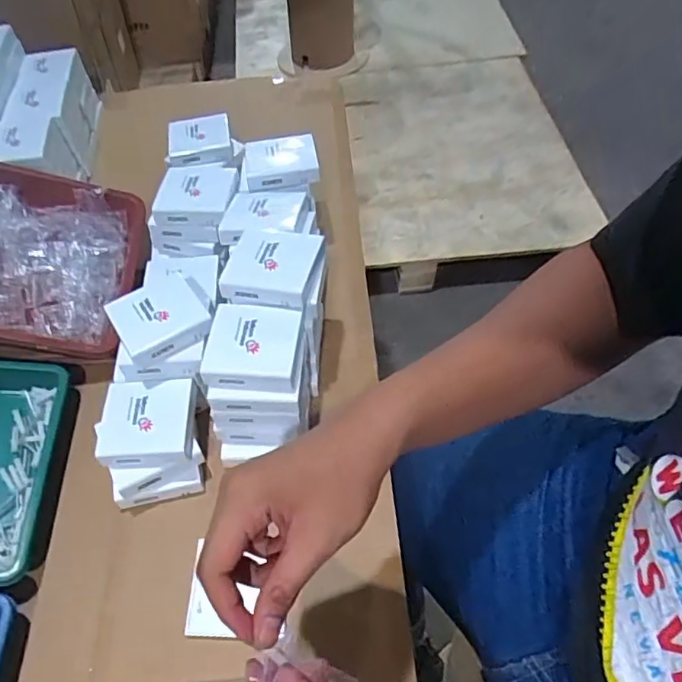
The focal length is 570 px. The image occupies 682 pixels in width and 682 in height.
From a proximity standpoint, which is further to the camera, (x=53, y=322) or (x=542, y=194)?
(x=542, y=194)

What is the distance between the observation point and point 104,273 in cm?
69.2

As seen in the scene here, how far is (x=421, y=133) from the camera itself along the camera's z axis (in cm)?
200.0

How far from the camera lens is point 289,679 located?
0.964ft

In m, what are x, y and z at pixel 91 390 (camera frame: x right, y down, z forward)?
(-0.278, 0.056, 0.611)

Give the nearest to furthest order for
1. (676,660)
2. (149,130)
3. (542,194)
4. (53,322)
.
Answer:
(676,660)
(53,322)
(149,130)
(542,194)

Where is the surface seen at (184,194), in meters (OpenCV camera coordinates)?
(-0.179, -0.163, 0.650)

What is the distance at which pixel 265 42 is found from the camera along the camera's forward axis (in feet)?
7.546

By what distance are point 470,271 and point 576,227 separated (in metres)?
0.325

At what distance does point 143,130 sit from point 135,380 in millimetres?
589

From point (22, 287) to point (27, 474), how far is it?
0.226 m

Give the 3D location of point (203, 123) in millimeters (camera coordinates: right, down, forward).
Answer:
(-192, -294, 803)

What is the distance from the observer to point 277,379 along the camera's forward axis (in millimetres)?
510

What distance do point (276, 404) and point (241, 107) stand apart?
2.373ft

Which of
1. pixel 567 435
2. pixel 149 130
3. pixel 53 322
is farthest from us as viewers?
pixel 149 130

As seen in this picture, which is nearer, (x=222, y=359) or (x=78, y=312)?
(x=222, y=359)

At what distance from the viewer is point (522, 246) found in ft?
5.545

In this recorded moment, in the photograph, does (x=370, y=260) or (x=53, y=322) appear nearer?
(x=53, y=322)

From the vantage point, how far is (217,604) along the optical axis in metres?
0.298

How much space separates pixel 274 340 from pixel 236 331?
0.121 feet

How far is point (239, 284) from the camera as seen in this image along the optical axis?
545mm

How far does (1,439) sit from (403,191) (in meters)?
1.473

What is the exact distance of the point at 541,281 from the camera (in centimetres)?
45.6
